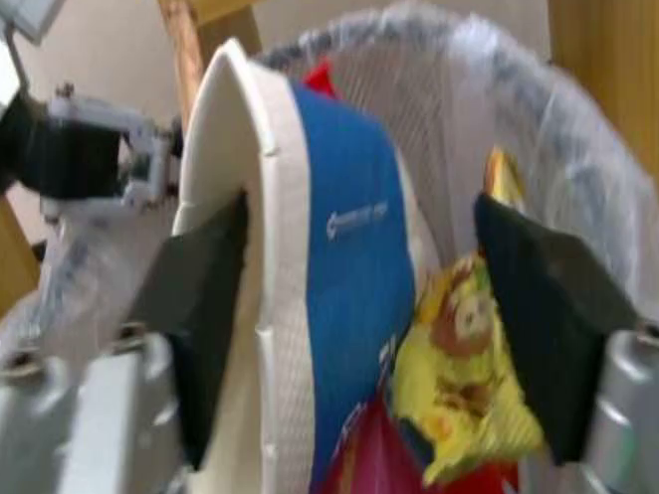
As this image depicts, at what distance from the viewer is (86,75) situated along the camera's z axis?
126.6 centimetres

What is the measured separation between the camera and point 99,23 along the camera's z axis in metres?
1.218

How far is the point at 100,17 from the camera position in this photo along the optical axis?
1212 mm

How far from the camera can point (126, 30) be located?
1223mm

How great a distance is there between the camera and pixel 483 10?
1.159 meters

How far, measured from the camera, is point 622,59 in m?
0.655

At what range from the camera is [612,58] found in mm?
684

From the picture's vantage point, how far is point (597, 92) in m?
0.754
